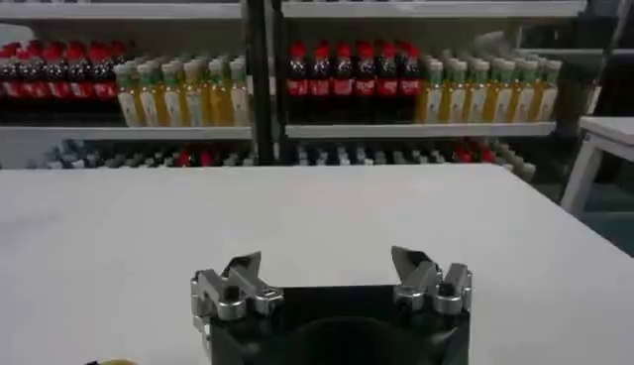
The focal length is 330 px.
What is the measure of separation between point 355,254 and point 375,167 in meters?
0.264

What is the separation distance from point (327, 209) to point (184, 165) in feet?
2.708

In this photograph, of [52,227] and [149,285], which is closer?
[149,285]

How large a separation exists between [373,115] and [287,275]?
0.839m

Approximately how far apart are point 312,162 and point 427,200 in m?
0.789

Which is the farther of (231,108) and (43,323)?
(231,108)

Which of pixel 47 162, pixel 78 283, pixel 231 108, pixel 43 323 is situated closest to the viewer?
pixel 43 323

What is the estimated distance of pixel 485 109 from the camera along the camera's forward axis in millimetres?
1067

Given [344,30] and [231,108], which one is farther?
[344,30]

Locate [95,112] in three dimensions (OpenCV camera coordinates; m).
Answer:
(-0.742, -0.251, 1.070)

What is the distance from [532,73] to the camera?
1017mm

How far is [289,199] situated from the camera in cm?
49.0

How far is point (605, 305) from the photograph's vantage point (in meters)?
0.305

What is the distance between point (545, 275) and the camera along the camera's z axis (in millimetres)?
341

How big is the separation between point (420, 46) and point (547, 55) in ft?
1.411

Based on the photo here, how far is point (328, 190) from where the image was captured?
20.40 inches

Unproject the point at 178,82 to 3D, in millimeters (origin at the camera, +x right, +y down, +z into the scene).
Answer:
(-455, -339, 1045)

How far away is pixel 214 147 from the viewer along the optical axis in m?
1.242

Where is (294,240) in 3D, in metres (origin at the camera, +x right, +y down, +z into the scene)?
(-0.032, 0.062, 0.398)

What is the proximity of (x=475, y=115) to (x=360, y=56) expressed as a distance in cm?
42.3

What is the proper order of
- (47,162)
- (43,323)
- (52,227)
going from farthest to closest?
(47,162), (52,227), (43,323)

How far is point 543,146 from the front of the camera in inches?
44.61

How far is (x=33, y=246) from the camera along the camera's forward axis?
15.11 inches
